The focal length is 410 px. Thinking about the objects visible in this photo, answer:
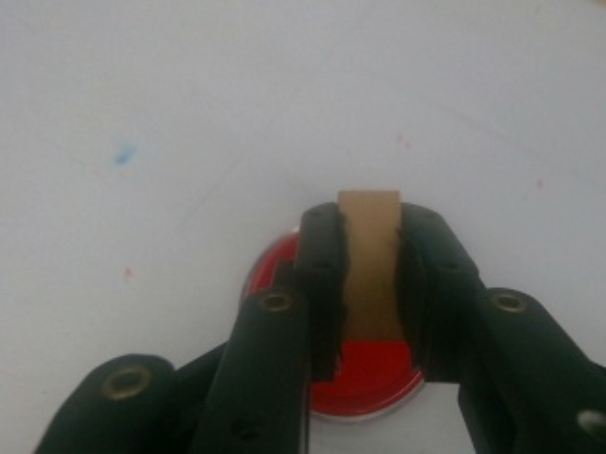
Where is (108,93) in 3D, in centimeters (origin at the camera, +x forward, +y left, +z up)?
(21.9, 9.9, 6.9)

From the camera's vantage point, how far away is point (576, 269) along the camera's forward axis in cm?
18.3

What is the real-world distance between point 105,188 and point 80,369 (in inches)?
3.13

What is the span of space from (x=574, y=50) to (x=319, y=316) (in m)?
0.270

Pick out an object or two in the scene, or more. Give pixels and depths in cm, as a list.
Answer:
- round red ink dish (379, 379): 14.7 cm
- small tan block (370, 271): 9.3 cm

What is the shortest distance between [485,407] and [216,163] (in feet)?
0.546

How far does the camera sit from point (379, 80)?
228mm

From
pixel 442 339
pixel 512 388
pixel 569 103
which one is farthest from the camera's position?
pixel 569 103

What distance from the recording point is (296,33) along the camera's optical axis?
0.242 meters

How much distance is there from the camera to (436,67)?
0.234m

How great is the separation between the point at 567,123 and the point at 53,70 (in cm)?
27.9

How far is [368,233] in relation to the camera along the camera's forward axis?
3.73 inches

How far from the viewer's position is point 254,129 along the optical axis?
0.211 m

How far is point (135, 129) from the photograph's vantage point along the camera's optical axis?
209 millimetres

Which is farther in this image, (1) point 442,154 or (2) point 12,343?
(1) point 442,154

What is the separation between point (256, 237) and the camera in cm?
18.6

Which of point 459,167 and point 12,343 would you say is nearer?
point 12,343

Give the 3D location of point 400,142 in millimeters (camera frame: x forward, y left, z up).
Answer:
(210, -51, 44)
